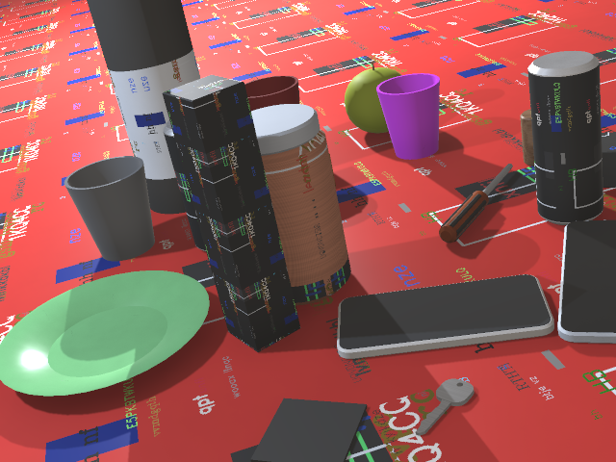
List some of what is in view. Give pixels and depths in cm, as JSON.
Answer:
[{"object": "can", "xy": [567, 136], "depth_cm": 63.1}, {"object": "cup", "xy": [412, 114], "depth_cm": 82.7}]

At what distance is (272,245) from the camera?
572 millimetres

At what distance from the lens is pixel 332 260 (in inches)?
24.65

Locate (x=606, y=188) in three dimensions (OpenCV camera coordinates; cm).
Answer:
(26.4, -3.8, 71.7)

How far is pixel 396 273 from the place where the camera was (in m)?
0.654

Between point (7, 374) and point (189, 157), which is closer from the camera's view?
point (189, 157)

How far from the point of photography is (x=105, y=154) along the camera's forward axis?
1.069 meters

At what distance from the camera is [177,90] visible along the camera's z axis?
0.533 m

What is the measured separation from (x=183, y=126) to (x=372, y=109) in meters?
0.409

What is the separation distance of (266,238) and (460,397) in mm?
171

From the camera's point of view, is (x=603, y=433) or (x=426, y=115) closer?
(x=603, y=433)

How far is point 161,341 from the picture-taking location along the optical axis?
0.622 metres

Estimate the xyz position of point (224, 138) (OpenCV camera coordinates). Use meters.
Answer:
(-0.054, -0.060, 0.526)

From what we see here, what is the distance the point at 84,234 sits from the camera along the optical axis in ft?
2.773

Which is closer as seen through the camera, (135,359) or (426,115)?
(135,359)

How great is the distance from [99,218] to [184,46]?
7.48 inches

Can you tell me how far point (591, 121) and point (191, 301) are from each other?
344 mm

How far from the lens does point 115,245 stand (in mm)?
762
